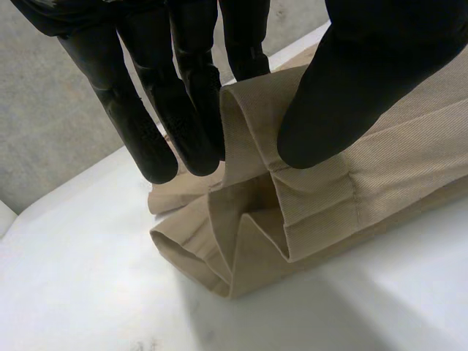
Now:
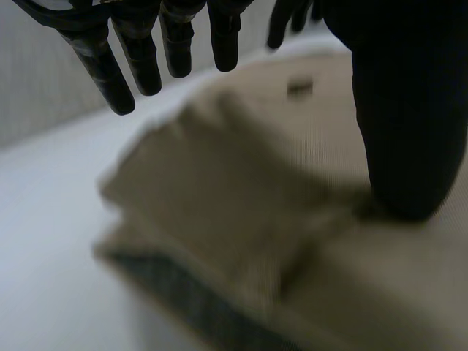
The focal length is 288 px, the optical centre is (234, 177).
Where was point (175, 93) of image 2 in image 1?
[292, 53]
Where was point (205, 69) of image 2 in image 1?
[314, 27]
